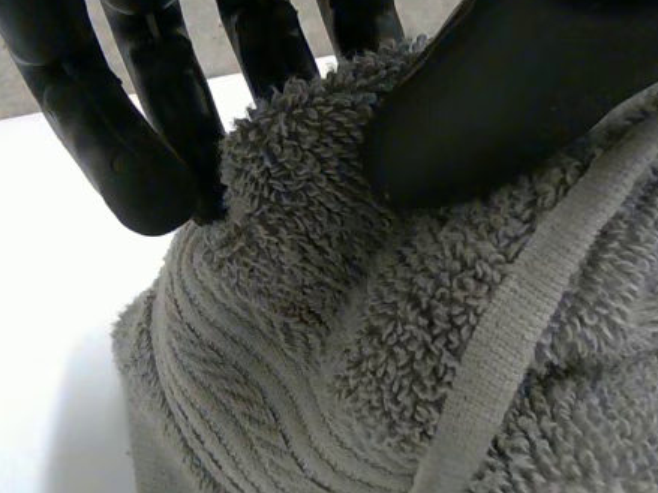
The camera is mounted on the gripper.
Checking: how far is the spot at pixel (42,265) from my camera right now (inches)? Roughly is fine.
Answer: 12 inches
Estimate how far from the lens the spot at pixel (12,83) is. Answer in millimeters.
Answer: 571 millimeters
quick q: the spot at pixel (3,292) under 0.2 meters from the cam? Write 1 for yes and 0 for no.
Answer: 0
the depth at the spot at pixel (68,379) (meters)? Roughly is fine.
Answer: 0.22 meters
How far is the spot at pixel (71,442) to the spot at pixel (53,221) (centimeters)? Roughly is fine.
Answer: 20 centimeters
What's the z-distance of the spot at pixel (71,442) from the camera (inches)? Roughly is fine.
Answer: 8 inches
